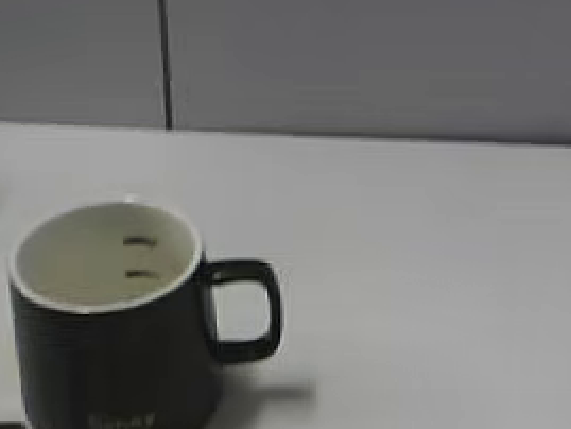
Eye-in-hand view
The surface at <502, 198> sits 63.0 centimeters from the camera.
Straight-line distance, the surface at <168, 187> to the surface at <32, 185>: 8.0 centimeters.
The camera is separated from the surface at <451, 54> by 66.1 centimeters.
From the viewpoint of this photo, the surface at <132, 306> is 41.0 centimeters away.
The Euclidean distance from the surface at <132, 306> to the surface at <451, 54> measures 33.0 centimeters.
